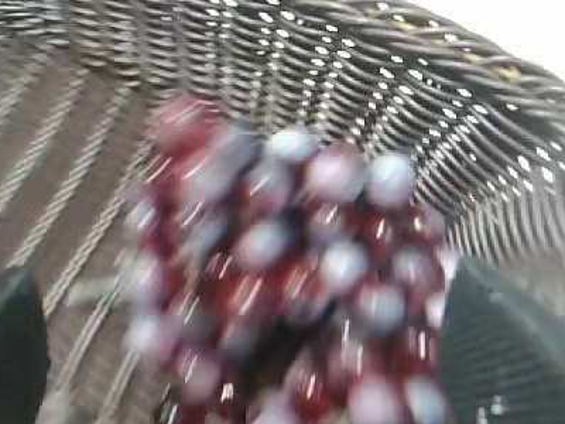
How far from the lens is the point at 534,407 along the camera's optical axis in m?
0.091

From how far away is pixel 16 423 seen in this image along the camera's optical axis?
0.107m

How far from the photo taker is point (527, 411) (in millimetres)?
93

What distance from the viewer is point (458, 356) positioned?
115 millimetres

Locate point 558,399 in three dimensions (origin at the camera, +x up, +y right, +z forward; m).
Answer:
(-0.022, 0.032, 0.085)

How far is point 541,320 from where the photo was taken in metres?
0.099

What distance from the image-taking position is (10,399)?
105mm

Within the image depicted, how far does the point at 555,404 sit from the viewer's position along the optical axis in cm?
8.5

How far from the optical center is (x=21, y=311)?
10.7cm

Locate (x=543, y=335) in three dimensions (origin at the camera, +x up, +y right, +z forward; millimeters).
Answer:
(-16, 34, 94)

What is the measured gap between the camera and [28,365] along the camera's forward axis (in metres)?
0.112
